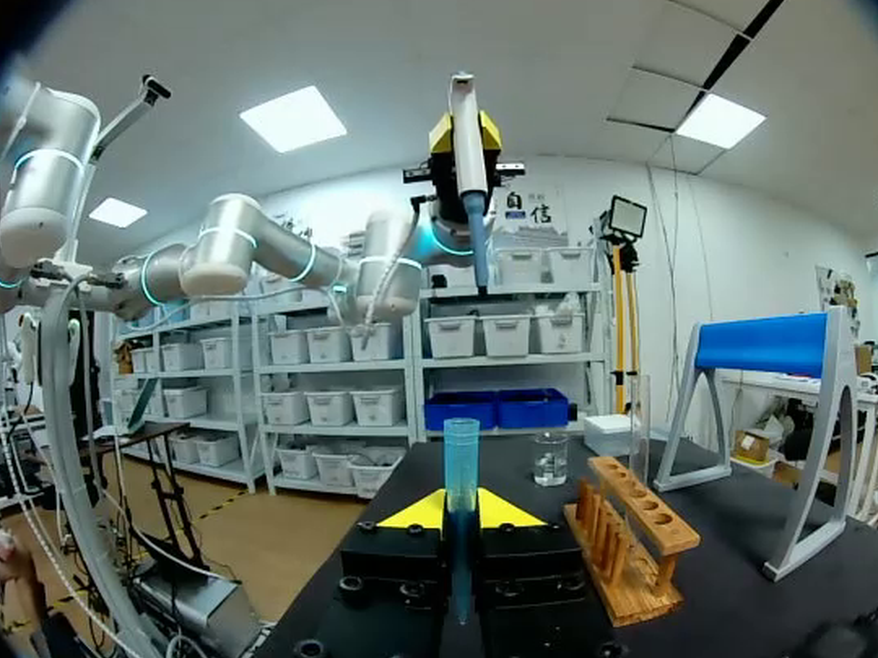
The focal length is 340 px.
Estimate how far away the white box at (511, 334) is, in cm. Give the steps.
Real span ≈ 25.0 cm
Endpoints: (486, 336), (529, 334)
Span in the image = √((529 - 486)² + (336 - 334)²) = 43 px
Distance from the camera = focal length × real span / span in the image = 340 × 25.0 / 43 = 197.7 cm
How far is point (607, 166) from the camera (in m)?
2.411
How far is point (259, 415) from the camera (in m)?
2.151
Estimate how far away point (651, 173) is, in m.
2.382
